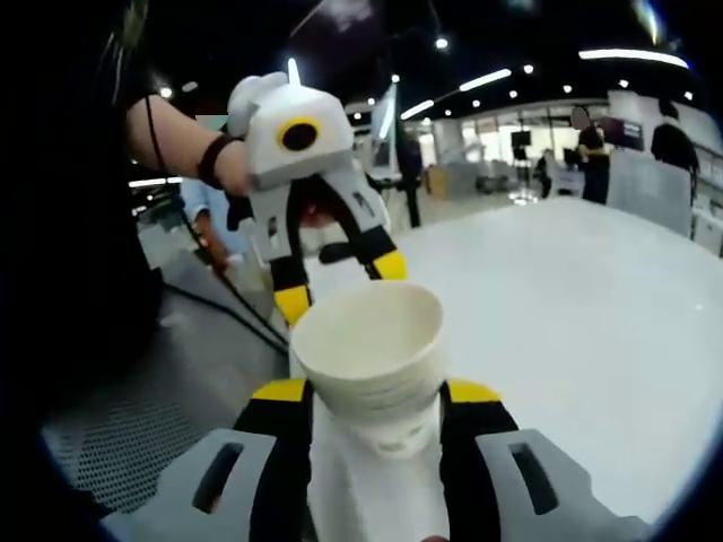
### I'm trying to figure out how much farther back the spot at pixel (x=526, y=320) is than the spot at pixel (x=371, y=202). Any idea (centimetres)? No need to be exact.
How much farther the spot at pixel (x=526, y=320) is than the spot at pixel (x=371, y=202) from the camera: 7 cm.

### does the spot at pixel (x=510, y=102) sit closer to the lens than the spot at pixel (x=571, y=288) does
(Y/N)
N

### Is the spot at pixel (x=513, y=276) further back in the scene than the spot at pixel (x=350, y=413)? (Y/N)
Y

### In this picture, how far from the camera is the spot at pixel (x=504, y=140) (centimetres)? No need to be exact.
The distance from the camera to the spot at pixel (x=504, y=140) is 408 cm.

